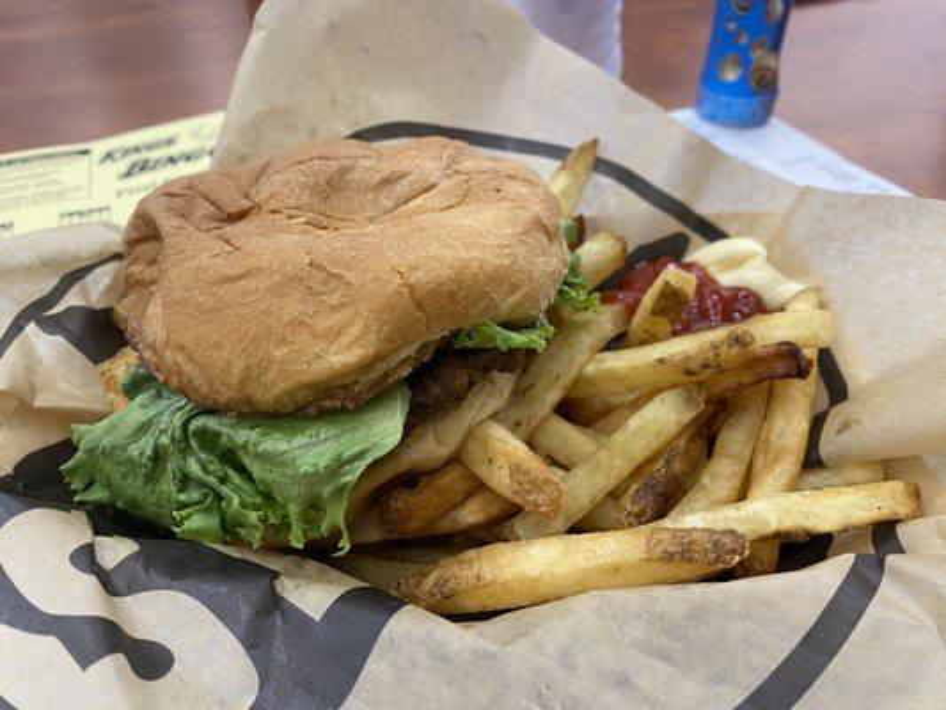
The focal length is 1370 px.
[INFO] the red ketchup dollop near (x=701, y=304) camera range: 38.7 cm
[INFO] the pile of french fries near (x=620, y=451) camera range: 32.7 cm
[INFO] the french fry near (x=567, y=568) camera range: 29.4 cm
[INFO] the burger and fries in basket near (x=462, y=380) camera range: 32.2 cm
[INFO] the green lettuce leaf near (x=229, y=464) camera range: 31.6 cm
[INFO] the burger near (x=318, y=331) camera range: 30.8 cm
